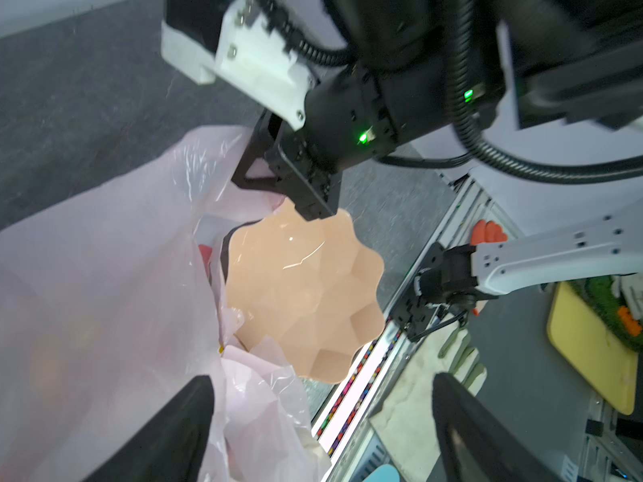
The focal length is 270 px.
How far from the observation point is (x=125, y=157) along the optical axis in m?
0.41

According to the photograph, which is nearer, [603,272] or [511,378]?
[603,272]

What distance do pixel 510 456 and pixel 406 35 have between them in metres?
0.14

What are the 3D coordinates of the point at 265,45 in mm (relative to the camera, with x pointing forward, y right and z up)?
(160, -33, 110)

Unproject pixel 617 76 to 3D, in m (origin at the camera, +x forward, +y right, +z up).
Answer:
(0.106, 0.114, 0.060)

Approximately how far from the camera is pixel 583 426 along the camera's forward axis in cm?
59.0

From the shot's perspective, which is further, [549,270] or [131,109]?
[131,109]

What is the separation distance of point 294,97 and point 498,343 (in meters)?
0.62

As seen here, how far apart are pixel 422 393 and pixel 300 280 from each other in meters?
0.28

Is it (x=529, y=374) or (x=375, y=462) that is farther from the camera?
(x=529, y=374)

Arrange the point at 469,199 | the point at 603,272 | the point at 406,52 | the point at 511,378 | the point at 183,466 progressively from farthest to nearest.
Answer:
the point at 469,199, the point at 511,378, the point at 603,272, the point at 406,52, the point at 183,466

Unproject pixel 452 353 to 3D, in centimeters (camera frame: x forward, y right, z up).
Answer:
(51.3, 24.4, -19.7)

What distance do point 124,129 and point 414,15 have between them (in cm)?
46.9

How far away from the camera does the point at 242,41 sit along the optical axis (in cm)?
15.2

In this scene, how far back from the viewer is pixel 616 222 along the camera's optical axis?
277 mm

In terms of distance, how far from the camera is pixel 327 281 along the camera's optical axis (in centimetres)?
46.2

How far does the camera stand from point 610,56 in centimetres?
10.2

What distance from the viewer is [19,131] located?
0.37 meters

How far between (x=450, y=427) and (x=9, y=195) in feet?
1.74

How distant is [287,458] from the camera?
0.22 meters

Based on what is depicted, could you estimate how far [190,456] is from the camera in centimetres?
7.9

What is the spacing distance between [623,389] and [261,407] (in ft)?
2.94

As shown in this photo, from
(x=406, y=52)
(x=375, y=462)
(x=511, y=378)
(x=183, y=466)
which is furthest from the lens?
(x=511, y=378)
